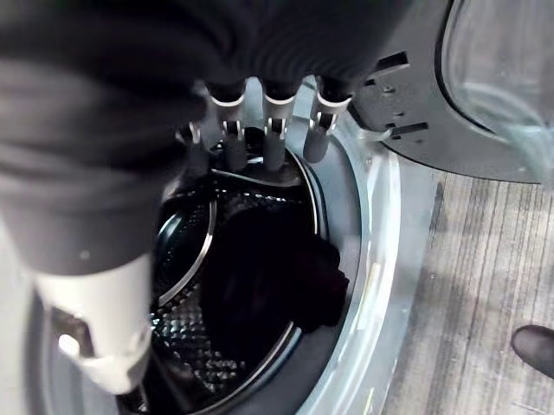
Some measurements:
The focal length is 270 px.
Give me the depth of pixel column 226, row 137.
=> 16.7 cm.
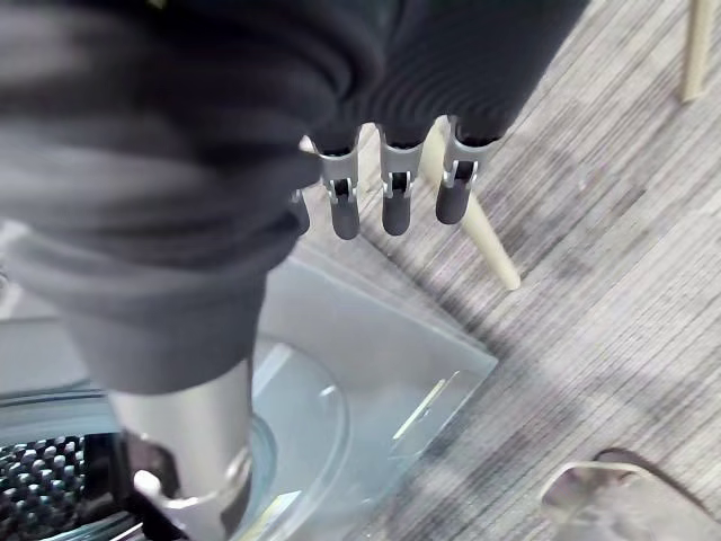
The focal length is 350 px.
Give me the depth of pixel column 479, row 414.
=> 49.8 cm.
